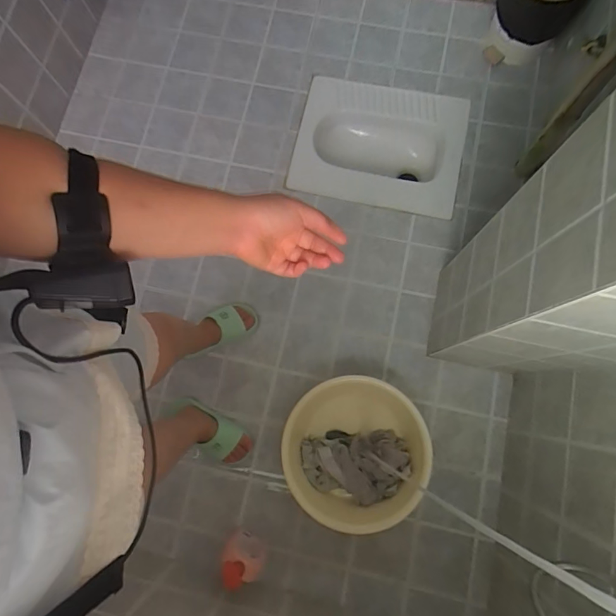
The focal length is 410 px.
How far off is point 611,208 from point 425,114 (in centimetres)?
101.7

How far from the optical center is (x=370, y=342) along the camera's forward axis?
3.683 ft

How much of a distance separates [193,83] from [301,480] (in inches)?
49.23

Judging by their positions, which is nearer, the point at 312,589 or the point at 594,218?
the point at 594,218

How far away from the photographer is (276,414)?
111.6 cm

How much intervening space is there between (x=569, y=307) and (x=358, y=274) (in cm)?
70.3

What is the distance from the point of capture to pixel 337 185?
121.3cm

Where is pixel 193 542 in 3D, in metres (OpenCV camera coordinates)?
(-0.291, 0.598, 1.048)

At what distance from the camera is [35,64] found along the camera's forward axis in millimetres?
1089

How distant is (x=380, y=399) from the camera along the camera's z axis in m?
1.032

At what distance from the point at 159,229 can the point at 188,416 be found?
886mm

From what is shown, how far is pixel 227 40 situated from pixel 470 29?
80.2cm

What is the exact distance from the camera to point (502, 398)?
1088mm

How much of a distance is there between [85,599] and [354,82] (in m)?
1.403

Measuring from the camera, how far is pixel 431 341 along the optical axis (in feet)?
3.484

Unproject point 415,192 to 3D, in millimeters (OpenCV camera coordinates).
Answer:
(316, -340, 1212)

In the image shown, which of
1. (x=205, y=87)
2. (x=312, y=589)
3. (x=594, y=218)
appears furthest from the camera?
(x=205, y=87)

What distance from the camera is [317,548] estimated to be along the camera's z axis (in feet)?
3.414

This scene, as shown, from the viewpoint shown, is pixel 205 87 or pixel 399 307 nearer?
pixel 399 307

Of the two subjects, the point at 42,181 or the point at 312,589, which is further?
the point at 312,589

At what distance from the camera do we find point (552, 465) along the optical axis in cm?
85.4

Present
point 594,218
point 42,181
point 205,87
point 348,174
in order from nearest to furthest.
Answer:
point 42,181
point 594,218
point 348,174
point 205,87

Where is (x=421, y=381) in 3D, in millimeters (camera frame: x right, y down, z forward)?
(305, 198, 1104)
